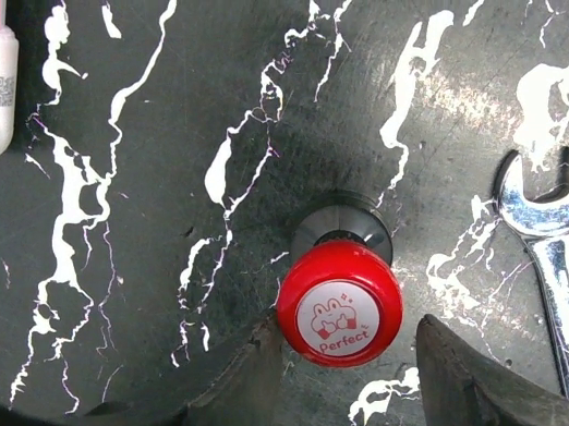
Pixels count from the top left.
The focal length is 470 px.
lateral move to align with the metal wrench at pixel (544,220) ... right 7.9 cm
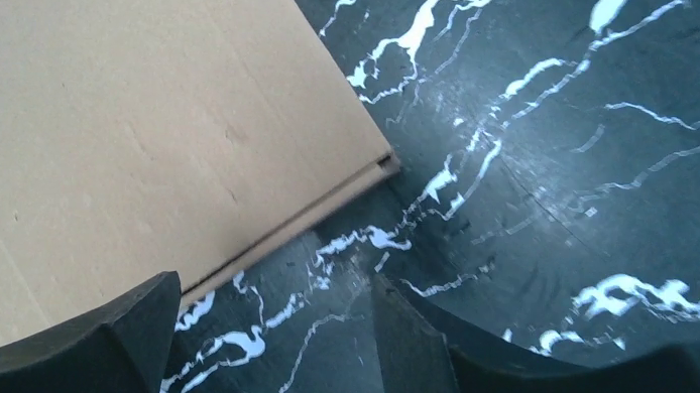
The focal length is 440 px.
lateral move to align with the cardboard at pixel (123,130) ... left 6.7 cm
